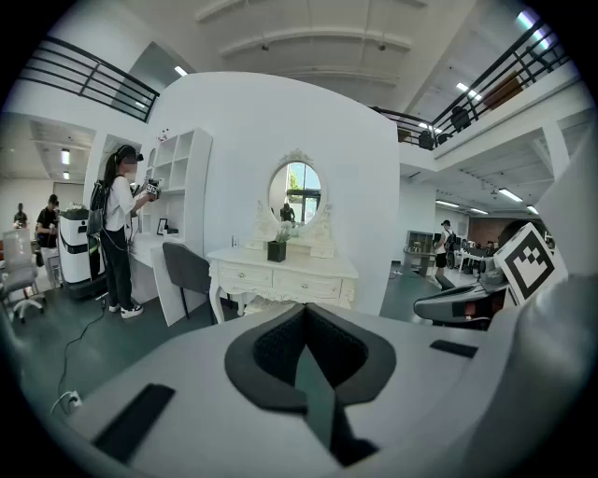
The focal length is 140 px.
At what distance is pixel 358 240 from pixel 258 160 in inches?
44.66

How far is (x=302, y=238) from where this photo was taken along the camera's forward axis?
3.723 feet

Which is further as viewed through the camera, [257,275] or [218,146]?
[218,146]

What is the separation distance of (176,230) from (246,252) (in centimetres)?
120.0

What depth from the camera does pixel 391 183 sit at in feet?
3.49

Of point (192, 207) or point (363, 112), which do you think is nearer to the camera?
point (363, 112)

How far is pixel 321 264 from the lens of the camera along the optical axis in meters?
0.87

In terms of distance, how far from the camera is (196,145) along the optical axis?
3.504 feet

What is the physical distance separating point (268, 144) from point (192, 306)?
5.946ft

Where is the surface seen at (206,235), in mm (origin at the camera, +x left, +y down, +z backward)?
(1030, -6, -1359)

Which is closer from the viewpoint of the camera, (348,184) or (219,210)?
(348,184)

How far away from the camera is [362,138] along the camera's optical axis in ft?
3.41

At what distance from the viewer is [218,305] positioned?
3.012ft

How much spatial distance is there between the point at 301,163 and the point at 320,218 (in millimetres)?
504

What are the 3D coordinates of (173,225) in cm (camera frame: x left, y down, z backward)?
(162.7, -13.6, -141.7)

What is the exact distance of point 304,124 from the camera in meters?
1.07

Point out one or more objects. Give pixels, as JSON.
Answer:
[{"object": "oval mirror", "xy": [298, 193]}]

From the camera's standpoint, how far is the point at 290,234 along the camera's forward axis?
85.9cm
